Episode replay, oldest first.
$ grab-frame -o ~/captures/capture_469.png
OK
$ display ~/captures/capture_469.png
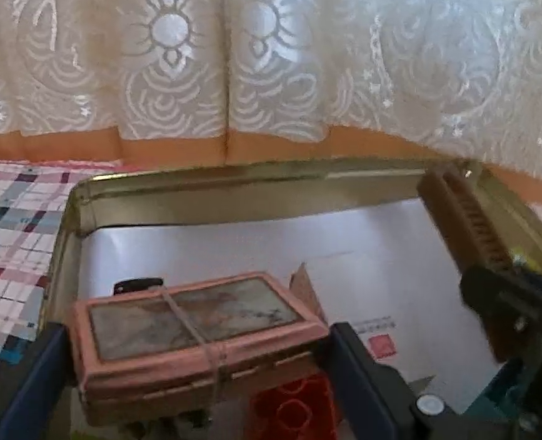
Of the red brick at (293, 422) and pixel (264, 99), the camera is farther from pixel (264, 99).
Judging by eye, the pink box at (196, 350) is 9.3 cm from the camera.
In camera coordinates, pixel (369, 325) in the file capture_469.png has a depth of 16.2 cm.
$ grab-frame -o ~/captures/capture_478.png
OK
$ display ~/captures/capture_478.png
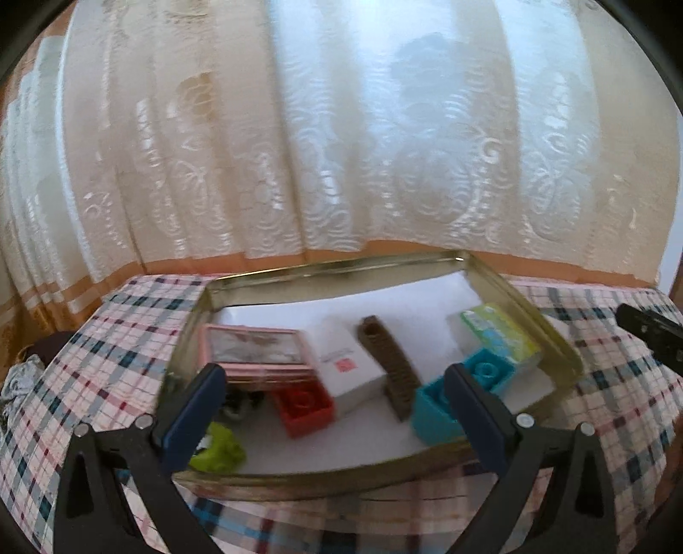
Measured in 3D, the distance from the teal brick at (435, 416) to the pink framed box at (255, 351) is 11.0 cm.
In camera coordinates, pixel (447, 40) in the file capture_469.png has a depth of 24.5 cm.
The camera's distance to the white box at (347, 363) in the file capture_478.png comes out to 17.5 cm.
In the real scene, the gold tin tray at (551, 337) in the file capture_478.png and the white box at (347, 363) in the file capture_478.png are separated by 16.7 cm, point to point.
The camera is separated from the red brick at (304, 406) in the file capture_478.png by 15.0 cm.
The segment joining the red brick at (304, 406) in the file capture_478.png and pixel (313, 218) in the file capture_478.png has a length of 21.4 cm.
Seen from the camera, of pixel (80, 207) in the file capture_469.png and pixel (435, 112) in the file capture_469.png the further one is pixel (435, 112) in the file capture_469.png.
